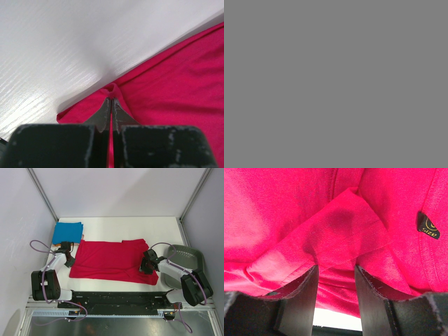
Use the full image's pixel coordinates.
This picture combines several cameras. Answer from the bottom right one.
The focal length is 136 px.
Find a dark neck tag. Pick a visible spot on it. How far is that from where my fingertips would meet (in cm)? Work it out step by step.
Where the fingertips would meet: at (336, 265), depth ≈ 14.9 cm
Dark neck tag: at (428, 226), depth ≈ 9.8 cm
Forward = object depth − fingertip depth = 9.8 − 14.9 = -5.1 cm
Right of the fingertips ≈ 6.8 cm
Down from the fingertips ≈ -3.4 cm
Distance = √(forward² + right² + down²) = √((-5.1)² + 6.8² + (-3.4)²) = 9.2 cm
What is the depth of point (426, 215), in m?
0.102
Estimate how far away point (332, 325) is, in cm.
23.4
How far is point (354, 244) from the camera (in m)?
0.124
